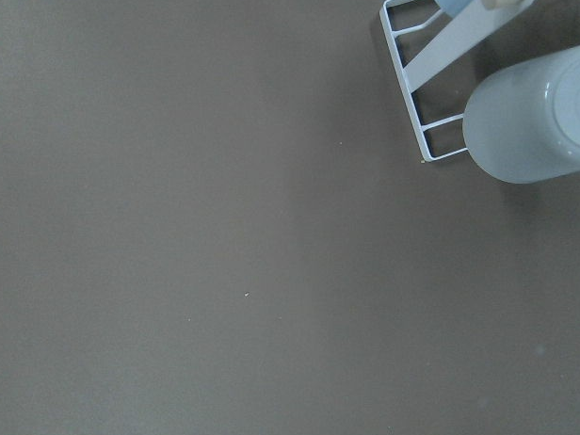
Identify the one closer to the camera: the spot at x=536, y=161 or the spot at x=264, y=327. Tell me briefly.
The spot at x=536, y=161 is closer to the camera.

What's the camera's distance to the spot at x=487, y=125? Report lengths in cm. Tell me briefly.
I'd say 24.7 centimeters.

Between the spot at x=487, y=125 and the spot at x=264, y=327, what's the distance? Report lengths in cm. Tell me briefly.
Estimated: 22.6 centimeters.

